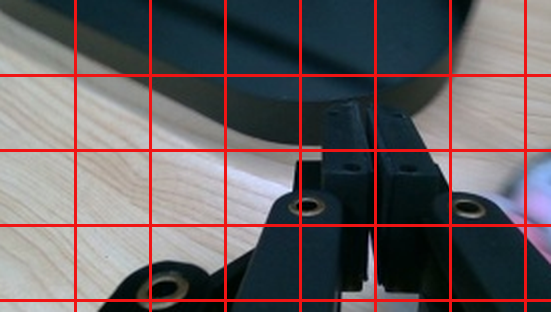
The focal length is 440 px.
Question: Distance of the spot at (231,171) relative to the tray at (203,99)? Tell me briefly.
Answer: I'd say 3.2 centimeters.

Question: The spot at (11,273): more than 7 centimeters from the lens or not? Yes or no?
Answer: Yes

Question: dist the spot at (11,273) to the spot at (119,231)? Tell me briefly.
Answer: roughly 3.9 centimeters

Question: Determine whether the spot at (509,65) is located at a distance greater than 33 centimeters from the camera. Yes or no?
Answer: No

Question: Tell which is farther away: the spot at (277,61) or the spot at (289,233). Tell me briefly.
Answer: The more distant is the spot at (277,61).

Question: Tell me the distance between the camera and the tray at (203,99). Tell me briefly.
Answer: That's 18.3 centimeters.

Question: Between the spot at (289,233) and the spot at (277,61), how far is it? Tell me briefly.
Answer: Straight line: 15.4 centimeters.

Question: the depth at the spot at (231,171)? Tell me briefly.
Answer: About 18.2 centimeters.

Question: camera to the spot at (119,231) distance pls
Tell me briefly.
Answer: 17.4 centimeters, roughly.

